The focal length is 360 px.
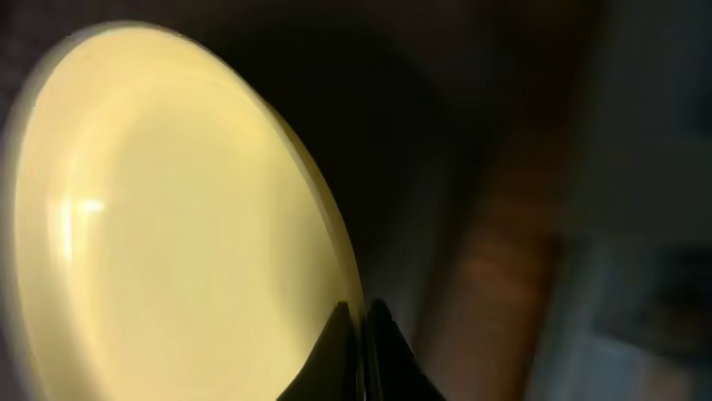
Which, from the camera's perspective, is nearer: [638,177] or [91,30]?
[638,177]

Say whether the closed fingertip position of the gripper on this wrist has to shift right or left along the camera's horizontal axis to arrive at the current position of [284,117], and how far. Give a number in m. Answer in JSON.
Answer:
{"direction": "left", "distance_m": 0.038}

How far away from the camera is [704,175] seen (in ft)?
0.613

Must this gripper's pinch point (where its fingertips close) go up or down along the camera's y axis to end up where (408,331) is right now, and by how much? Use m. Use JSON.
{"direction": "down", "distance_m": 0.037}

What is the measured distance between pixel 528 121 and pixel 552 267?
3.12 inches

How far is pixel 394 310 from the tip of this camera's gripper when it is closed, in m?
0.108

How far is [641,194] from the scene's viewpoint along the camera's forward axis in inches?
7.44

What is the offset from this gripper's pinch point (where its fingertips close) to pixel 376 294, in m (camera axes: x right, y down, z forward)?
(0.013, 0.018, 0.103)

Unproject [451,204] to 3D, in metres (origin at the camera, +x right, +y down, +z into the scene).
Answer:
(0.053, 0.003, 0.196)

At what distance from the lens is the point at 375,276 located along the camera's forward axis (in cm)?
19.9

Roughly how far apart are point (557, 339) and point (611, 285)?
4.0 cm

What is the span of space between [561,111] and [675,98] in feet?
0.192

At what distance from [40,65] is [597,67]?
1.040 ft

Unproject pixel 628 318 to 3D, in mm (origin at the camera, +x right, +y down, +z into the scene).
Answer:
(145, 63, 188)

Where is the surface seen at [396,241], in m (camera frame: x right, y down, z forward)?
(0.024, 0.023, 0.198)

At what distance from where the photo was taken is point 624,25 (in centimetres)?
19.1

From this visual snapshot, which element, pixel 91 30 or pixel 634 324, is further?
pixel 91 30

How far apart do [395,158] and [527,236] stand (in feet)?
0.271

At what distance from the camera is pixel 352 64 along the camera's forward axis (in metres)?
0.201

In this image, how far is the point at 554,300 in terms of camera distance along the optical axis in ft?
0.629

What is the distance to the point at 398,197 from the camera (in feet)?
0.650

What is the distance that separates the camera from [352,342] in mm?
76

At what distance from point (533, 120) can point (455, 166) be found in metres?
0.048

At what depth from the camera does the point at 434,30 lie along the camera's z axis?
0.198 metres
